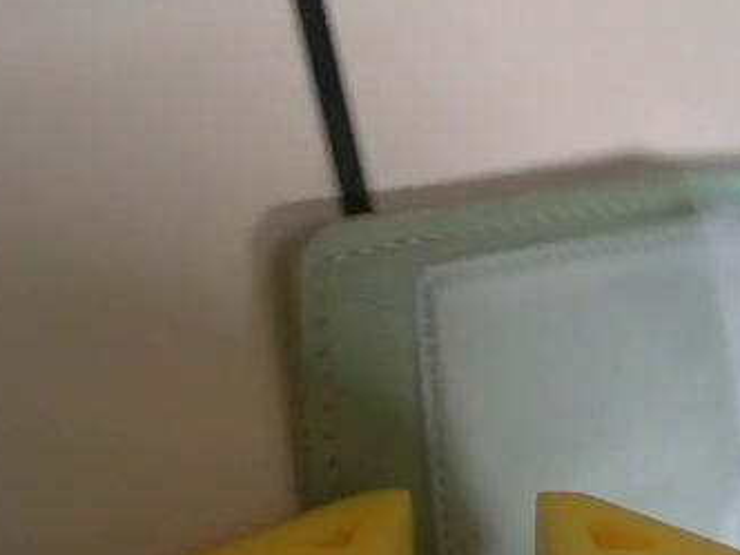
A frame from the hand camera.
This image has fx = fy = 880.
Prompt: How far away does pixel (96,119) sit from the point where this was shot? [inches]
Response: Pixel (96,119) sits about 3.2 inches away.

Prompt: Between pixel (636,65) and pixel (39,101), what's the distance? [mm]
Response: Around 76 millimeters, point to point.

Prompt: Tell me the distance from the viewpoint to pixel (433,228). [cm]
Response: 10.1 centimeters, roughly.

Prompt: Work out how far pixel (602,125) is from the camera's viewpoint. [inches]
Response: 4.5 inches or so.

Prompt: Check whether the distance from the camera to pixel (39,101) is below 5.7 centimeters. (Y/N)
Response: N

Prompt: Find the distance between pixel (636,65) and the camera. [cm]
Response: About 11.6 centimeters.

